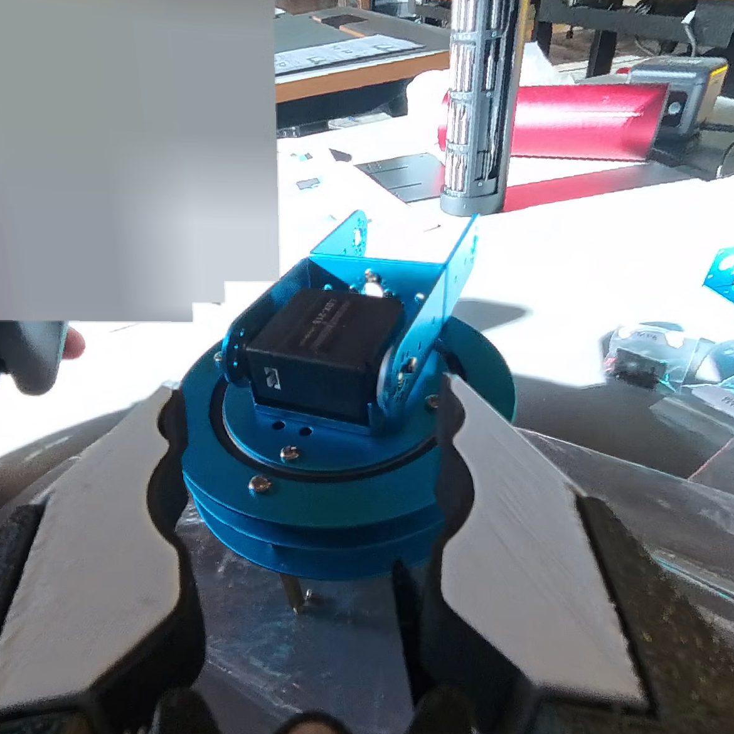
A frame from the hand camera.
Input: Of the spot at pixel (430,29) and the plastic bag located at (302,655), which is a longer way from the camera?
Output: The spot at pixel (430,29)
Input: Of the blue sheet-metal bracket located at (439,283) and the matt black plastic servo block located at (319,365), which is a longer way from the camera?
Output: The blue sheet-metal bracket
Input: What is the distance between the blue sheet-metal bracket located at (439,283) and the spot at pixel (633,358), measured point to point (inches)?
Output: 6.5 in
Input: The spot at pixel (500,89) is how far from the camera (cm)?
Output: 42.0 cm
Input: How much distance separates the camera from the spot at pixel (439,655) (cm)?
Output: 7.0 cm
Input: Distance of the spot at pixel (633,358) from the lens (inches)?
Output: 11.6 in
